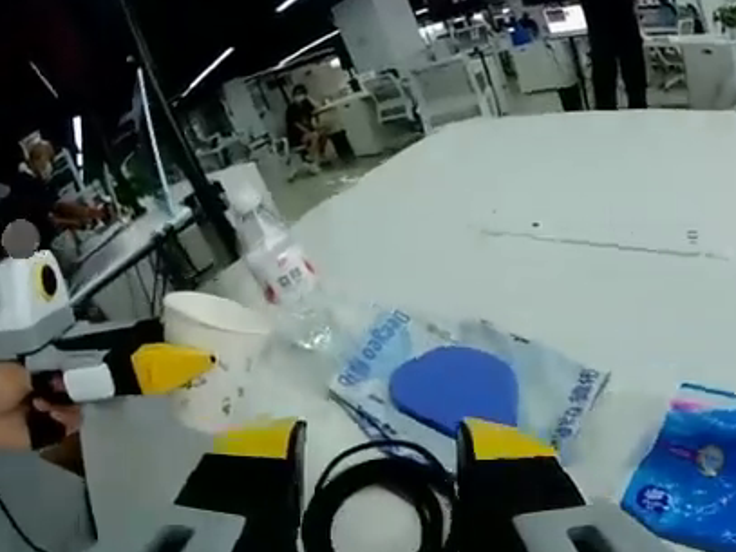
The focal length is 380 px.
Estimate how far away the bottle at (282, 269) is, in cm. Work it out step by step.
True span ≈ 5.1 cm
Opposite edges: (259, 282), (306, 258)
Apparent span = sqrt((306 - 259)^2 + (282 - 258)^2) = 53 px
Distance from the camera = focal length * true span / apparent span = 380 * 5.1 / 53 = 36.6 cm
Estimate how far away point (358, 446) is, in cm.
26.1
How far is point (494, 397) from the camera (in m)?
0.248
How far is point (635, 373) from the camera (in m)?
0.222
